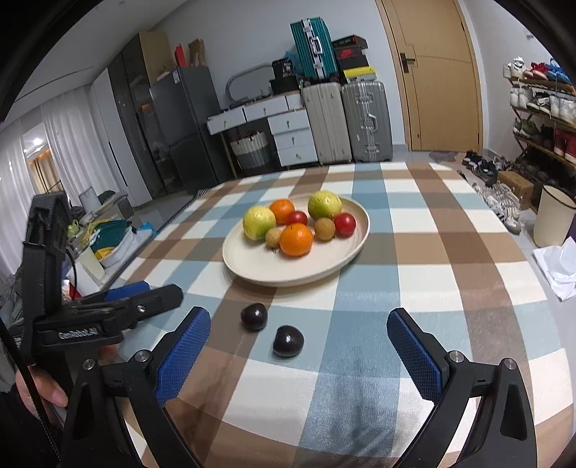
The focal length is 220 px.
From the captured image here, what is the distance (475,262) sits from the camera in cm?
19.7

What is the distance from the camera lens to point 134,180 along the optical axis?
8.148 ft

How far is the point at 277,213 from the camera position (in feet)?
1.077

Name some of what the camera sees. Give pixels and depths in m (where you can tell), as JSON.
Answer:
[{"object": "checked table", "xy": [413, 230], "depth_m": 0.269}, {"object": "white bin", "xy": [552, 219]}, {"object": "cream plate", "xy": [252, 266], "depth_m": 0.278}]

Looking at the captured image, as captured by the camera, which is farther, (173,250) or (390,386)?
(173,250)

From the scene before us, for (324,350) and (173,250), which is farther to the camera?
(173,250)

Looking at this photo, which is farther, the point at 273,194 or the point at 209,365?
the point at 273,194

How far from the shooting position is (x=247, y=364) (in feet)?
0.575

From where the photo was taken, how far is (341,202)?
0.325 m

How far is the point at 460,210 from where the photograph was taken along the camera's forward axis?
10.98 inches

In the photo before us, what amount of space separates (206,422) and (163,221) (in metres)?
2.256

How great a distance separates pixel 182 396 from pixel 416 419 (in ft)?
0.648

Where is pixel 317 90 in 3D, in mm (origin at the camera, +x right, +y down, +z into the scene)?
(147, -1231, 1391)

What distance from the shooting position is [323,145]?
168.9 cm

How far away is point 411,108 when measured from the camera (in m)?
1.622

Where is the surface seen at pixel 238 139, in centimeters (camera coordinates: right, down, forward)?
(-63.8, -116.5, 206.6)

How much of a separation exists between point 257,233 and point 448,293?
24.4cm

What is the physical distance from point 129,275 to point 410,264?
484 millimetres
